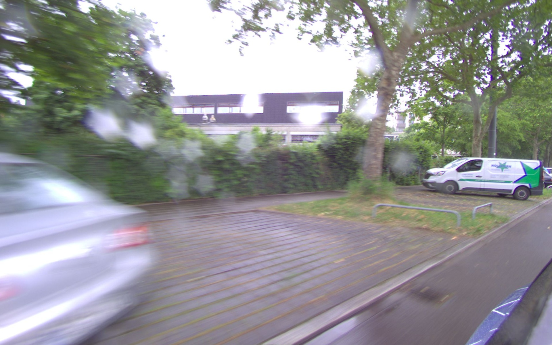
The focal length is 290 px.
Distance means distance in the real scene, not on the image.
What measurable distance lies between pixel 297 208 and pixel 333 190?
5717mm

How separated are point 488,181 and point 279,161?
1071cm

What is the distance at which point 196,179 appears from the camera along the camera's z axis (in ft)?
29.7

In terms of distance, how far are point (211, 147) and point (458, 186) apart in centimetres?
1247

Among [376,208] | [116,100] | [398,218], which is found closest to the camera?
[398,218]

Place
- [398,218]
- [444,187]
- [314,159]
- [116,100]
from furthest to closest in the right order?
[116,100] > [444,187] > [314,159] > [398,218]

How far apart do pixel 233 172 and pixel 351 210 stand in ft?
13.9

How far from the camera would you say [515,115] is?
3216cm

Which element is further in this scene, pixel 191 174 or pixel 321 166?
pixel 321 166

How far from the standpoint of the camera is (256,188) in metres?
10.7

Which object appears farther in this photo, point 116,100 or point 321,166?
point 116,100

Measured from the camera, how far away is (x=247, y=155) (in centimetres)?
1046

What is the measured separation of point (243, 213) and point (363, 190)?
3.89 meters

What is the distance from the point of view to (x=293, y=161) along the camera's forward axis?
1179 centimetres

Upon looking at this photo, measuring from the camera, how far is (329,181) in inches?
531

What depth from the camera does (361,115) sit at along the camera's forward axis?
71.7ft

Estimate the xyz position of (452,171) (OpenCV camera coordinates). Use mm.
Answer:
(9088, 94, 14399)

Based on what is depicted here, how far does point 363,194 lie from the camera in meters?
8.66

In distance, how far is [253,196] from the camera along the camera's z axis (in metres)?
10.2

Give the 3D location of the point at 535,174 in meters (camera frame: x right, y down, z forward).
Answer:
(12.43, 0.24, 13.50)

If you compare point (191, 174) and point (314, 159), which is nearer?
point (191, 174)

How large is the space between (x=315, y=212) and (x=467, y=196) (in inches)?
388

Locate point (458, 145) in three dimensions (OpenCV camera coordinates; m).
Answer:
(19.98, -2.41, 30.58)
